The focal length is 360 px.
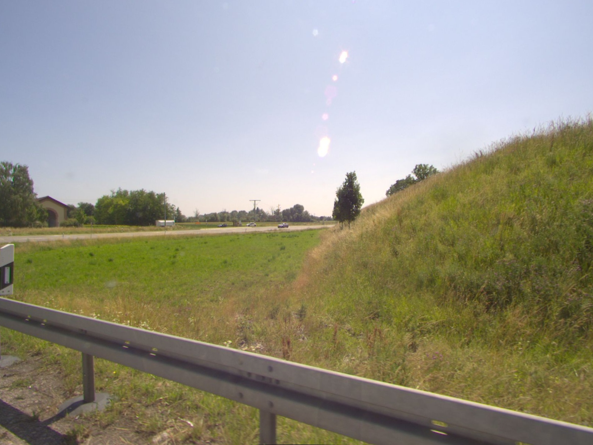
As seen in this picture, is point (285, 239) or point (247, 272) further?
point (285, 239)

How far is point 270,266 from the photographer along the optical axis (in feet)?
93.7

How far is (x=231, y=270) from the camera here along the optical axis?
26.6 m

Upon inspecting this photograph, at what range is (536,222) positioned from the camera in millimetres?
9932

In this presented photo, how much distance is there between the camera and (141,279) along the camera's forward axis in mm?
22902

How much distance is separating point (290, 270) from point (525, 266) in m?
18.4

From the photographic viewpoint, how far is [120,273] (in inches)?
960

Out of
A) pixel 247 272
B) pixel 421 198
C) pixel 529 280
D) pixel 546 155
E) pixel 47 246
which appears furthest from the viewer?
pixel 47 246

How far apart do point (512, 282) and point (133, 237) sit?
2344 inches

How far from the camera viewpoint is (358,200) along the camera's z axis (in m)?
29.9

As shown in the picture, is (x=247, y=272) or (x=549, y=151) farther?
(x=247, y=272)

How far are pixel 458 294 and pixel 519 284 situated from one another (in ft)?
5.01

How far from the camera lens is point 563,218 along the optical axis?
9483mm

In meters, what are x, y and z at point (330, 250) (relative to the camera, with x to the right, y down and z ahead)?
(2.14, 1.76, 23.25)

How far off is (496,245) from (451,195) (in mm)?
6362

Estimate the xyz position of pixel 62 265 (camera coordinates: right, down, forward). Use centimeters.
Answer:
(-1869, 333, 2895)

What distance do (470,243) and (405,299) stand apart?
103 inches

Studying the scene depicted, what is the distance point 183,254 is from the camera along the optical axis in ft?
123

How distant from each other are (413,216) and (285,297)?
22.7 feet

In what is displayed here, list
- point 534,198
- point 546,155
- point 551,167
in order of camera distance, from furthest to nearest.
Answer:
point 546,155
point 551,167
point 534,198

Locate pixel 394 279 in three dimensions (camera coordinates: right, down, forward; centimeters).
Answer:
(332, 188, 1237)

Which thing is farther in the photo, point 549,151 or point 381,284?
point 549,151

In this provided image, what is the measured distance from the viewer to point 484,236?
10.8m
